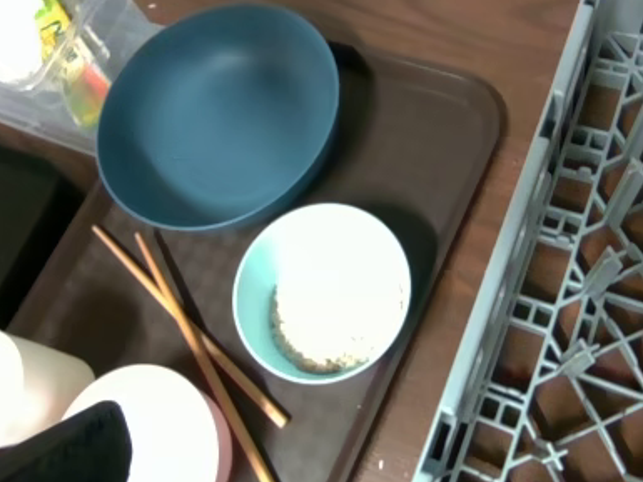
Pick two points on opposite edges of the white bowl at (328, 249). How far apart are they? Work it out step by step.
Real size ~ 11.9 cm
Edges: (321, 204), (321, 382)
Size in pixels = 382 - 204 = 178 px
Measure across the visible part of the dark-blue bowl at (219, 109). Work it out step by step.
Real size ~ 18.5 cm
Edges: (217, 9), (217, 227)
Size in pixels = 227 - 9 = 218 px
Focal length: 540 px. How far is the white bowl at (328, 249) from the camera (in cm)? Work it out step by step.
Depth = focal length * real size / size in pixels = 540 * 11.9 / 178 = 36.1 cm
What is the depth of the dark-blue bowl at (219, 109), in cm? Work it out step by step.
Depth = focal length * real size / size in pixels = 540 * 18.5 / 218 = 45.8 cm
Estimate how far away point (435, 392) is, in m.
0.365
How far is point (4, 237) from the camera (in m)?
0.476
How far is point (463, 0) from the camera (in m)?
0.468
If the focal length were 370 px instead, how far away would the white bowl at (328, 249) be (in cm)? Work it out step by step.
Depth = focal length * real size / size in pixels = 370 * 11.9 / 178 = 24.7 cm
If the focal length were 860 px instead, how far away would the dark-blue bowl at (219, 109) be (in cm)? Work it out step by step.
Depth = focal length * real size / size in pixels = 860 * 18.5 / 218 = 73.0 cm
